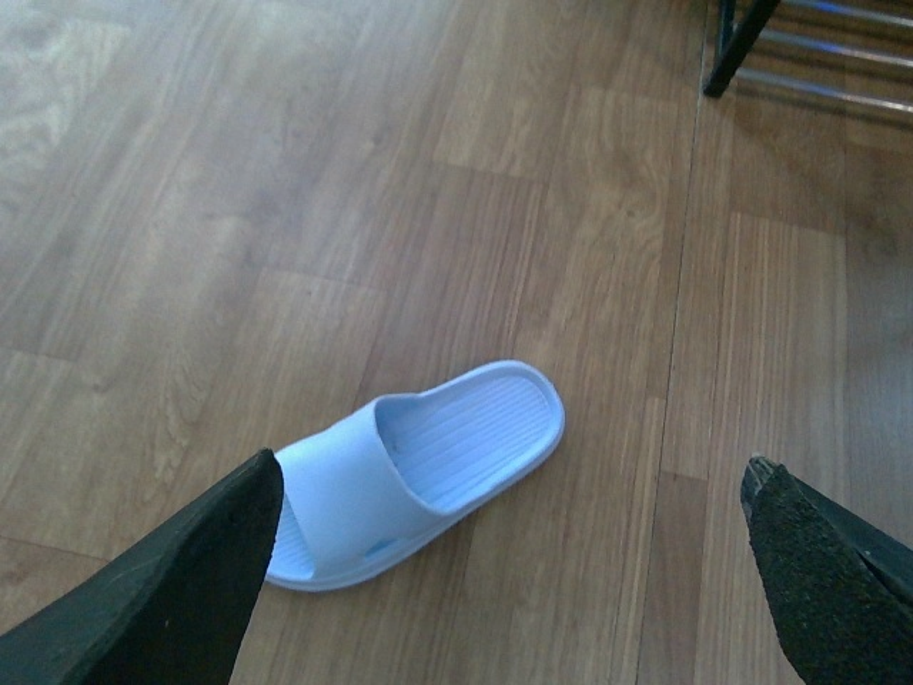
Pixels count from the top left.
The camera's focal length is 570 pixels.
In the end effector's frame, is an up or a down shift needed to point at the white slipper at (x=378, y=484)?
Down.

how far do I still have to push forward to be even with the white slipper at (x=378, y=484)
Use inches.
About 7.3 inches.

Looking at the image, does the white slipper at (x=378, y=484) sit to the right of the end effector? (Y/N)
N

